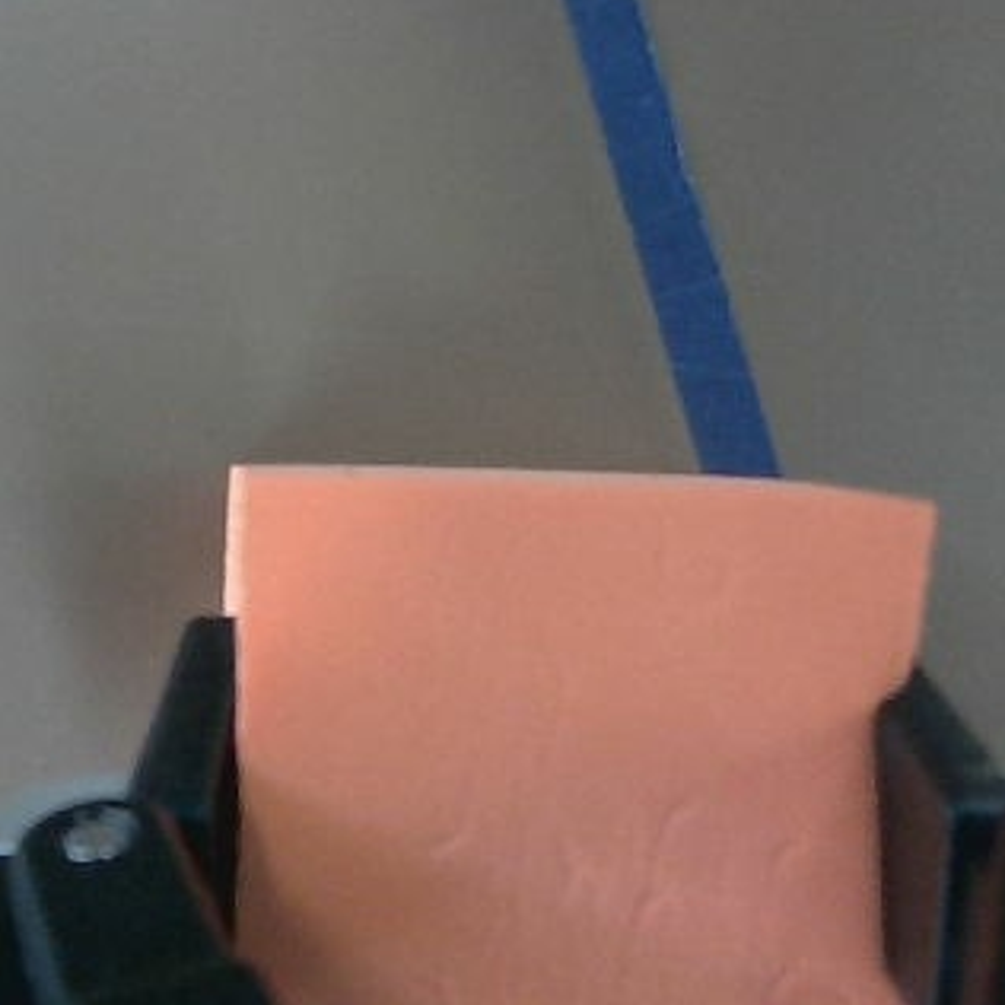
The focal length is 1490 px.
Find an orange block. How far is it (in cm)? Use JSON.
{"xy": [554, 720], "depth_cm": 13.2}
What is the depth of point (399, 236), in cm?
18.7
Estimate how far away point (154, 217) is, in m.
0.183
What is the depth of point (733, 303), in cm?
19.2
